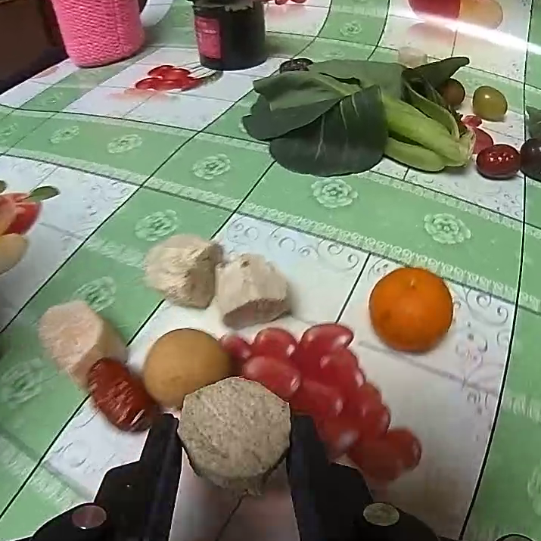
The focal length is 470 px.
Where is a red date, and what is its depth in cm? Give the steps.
Location: (119, 393)
Opposite edges: (102, 414), (138, 379)
Span in the image = √((138 − 102)² + (414 − 379)²) = 50 px
Real span ≈ 1.7 cm
Depth = focal length × real span ÷ span in the image = 470 × 1.7 ÷ 50 = 16.0 cm
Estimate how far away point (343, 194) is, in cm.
22.3
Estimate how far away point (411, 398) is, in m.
0.15
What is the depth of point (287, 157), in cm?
24.1
